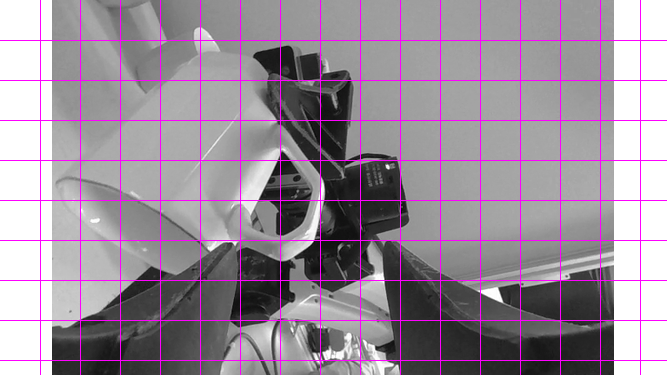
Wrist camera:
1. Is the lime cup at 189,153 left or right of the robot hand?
Left
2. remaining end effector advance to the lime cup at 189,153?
1.3 inches
